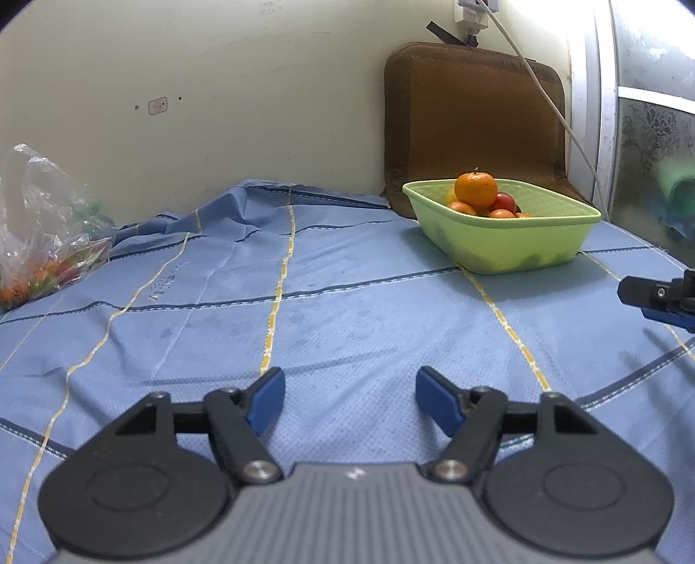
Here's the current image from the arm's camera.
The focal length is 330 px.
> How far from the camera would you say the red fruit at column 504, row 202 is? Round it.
29cm.
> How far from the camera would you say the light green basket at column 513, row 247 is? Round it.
24cm.
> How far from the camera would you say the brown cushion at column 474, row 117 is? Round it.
45cm.
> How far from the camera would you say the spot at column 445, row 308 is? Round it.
23cm.
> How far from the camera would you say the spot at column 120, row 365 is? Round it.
18cm.
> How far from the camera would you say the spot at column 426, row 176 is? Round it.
49cm.
